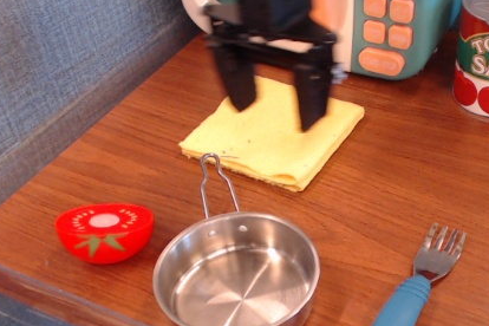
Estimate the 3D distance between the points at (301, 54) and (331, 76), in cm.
2.7
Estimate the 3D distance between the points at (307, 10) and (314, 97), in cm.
5.7
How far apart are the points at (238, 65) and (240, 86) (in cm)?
1.5
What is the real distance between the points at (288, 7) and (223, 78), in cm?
7.0
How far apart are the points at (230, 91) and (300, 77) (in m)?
0.066
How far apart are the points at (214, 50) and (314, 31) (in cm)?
7.3
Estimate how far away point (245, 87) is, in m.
0.488
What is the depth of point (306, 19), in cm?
44.2
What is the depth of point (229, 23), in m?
0.447
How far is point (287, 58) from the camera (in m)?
0.444
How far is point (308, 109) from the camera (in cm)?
44.8
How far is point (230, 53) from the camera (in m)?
0.461
